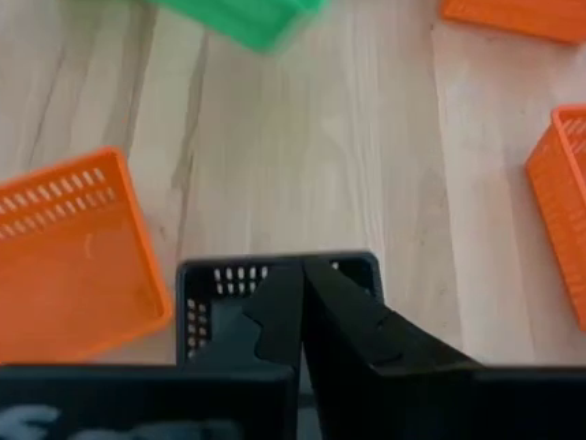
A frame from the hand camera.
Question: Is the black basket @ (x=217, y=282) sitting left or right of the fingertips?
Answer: left

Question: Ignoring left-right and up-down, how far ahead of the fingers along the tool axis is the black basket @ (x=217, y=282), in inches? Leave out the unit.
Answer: 4.7

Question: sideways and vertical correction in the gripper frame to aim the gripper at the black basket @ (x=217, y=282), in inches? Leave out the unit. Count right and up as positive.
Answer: (-1.3, -3.0)

